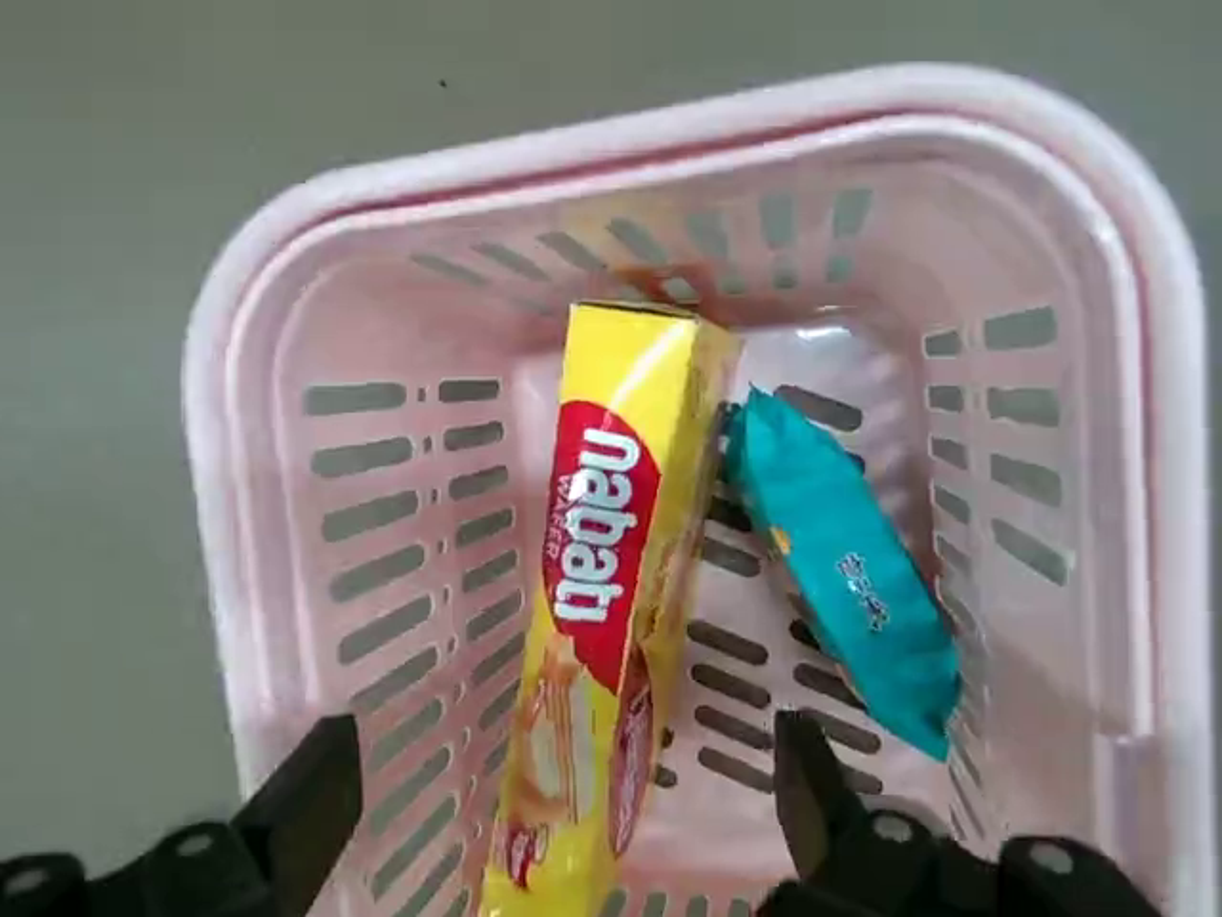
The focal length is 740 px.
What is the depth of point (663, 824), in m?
0.315
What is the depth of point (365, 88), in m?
0.308
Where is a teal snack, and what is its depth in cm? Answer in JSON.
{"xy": [808, 497], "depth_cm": 24.0}
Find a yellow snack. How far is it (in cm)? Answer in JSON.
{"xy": [646, 367], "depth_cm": 20.1}
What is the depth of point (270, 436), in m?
0.175
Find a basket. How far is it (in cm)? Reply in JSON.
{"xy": [944, 258], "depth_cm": 18.2}
